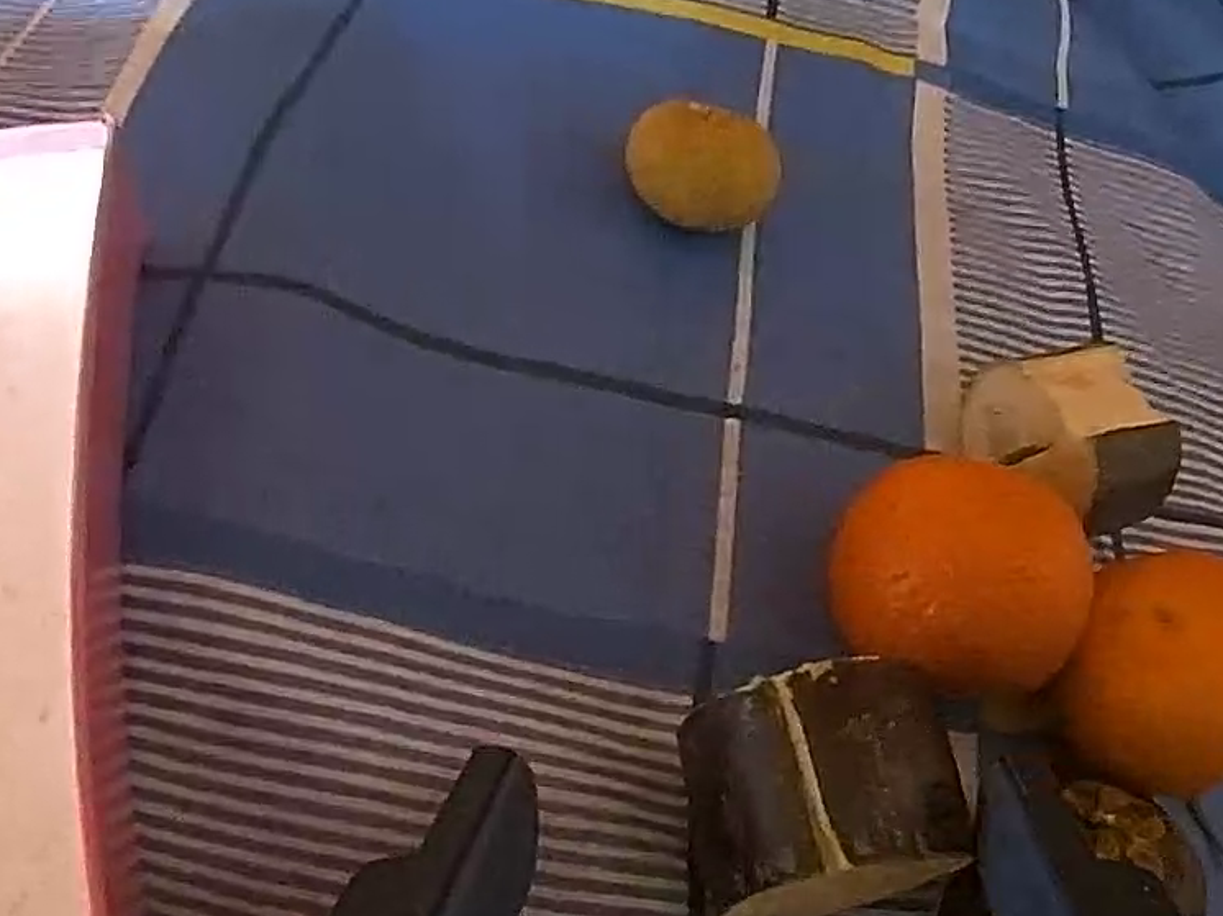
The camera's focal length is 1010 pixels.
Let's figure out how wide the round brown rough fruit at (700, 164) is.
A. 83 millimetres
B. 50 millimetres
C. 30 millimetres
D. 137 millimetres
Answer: C.
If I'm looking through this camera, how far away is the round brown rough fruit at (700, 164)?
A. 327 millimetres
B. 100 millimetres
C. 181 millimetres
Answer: C.
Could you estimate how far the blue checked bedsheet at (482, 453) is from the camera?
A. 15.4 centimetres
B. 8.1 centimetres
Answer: A.
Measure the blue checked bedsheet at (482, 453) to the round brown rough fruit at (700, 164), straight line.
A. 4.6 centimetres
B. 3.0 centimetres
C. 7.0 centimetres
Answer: C.
